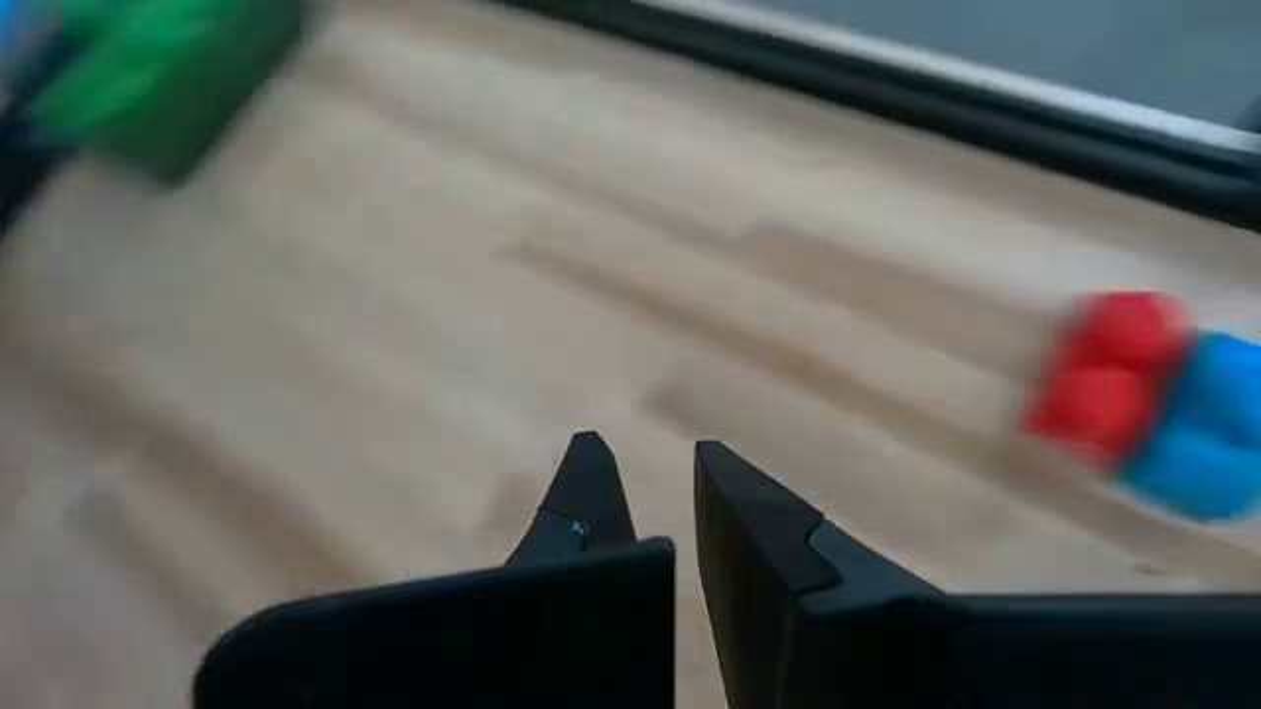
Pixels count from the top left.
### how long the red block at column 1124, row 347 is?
Approximately 6.2 centimetres

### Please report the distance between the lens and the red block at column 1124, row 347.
Approximately 23.0 centimetres

